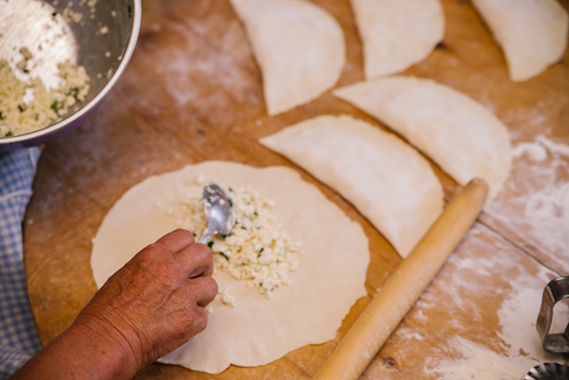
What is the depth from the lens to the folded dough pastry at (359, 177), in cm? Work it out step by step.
Opposite edges: (262, 137), (407, 255)
True size across the line of sight ≈ 18.8 cm
Size in pixels = √((407 - 262)² + (255 - 137)²) = 187 px
Focal length ≈ 940 px
Depth = focal length · true size / size in pixels = 940 · 18.8 / 187 = 94.5 cm
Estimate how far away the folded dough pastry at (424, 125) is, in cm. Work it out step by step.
Opposite edges: (343, 87), (496, 194)
True size across the line of sight ≈ 19.5 cm
Size in pixels = √((496 - 343)² + (194 - 87)²) = 187 px
Depth = focal length · true size / size in pixels = 940 · 19.5 / 187 = 98.0 cm
